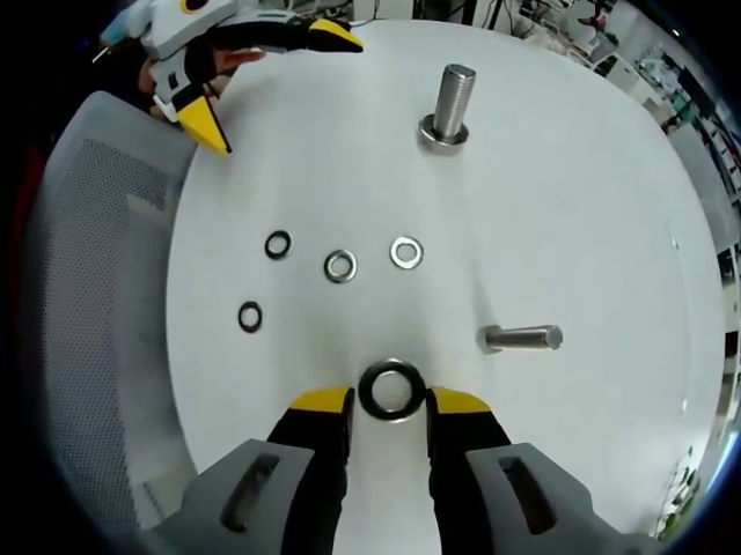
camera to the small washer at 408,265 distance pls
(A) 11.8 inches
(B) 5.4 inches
B
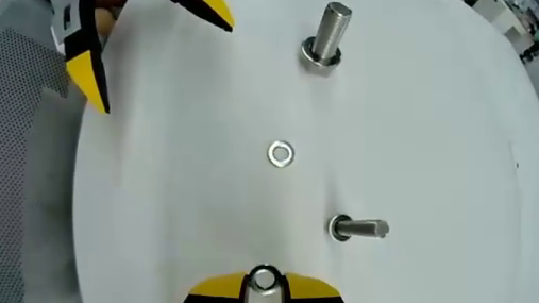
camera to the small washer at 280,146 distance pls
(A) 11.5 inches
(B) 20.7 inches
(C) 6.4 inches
C
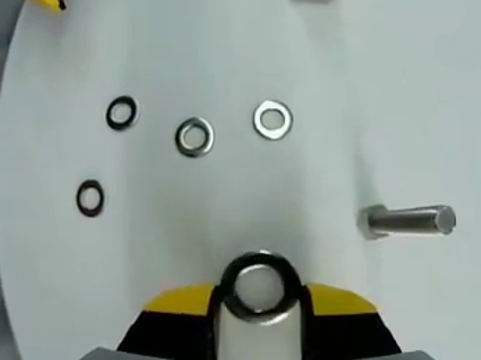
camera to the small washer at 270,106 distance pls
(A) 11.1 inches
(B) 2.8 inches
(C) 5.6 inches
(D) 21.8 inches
C
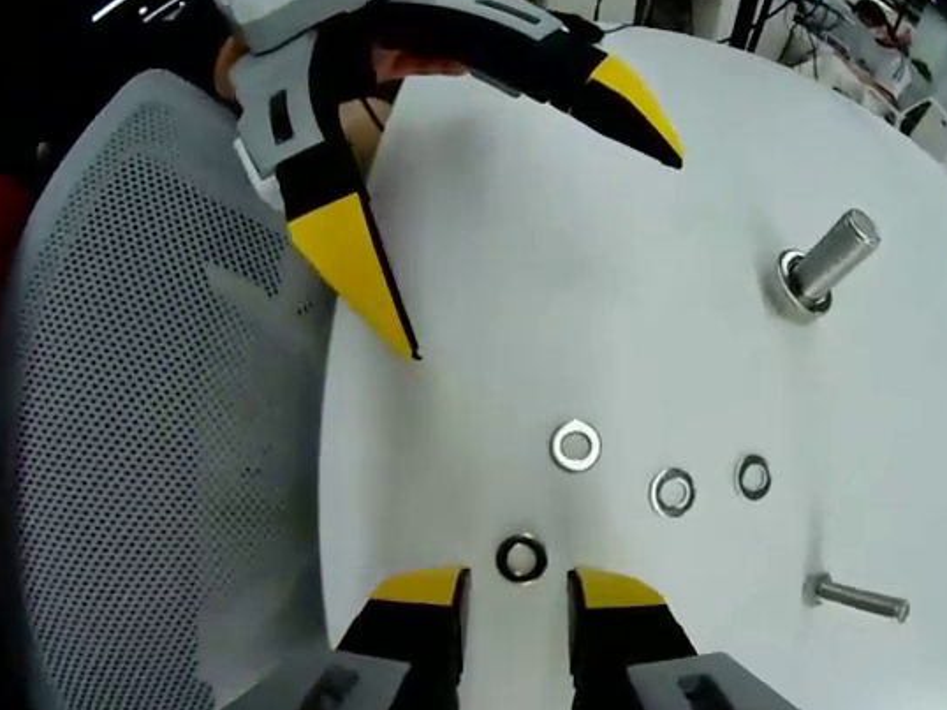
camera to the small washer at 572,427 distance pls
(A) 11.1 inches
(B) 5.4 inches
B
